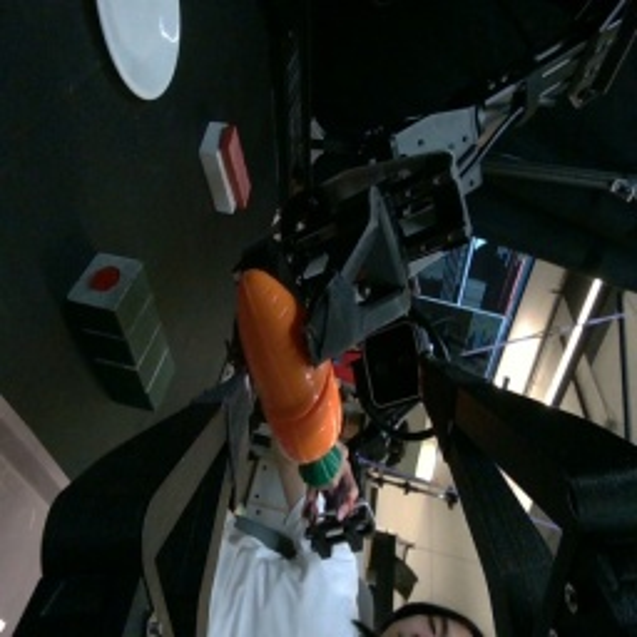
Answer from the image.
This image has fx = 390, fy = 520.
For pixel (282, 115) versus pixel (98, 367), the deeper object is pixel (282, 115).
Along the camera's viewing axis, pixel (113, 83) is 27.2 cm out.
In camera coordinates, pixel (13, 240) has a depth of 21.3 cm.
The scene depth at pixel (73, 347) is 26.4 cm.
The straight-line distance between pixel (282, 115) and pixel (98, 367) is 45.8 cm.
